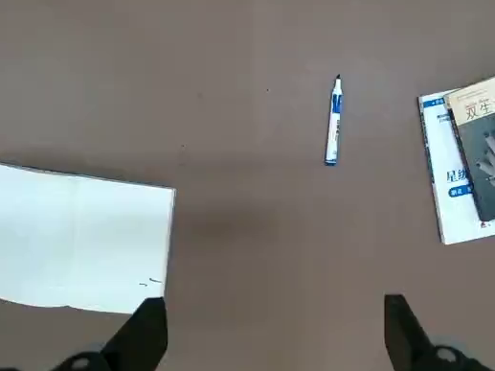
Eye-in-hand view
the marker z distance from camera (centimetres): 55.9
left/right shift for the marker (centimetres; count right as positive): 6.5
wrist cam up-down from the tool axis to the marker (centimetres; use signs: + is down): -11.8
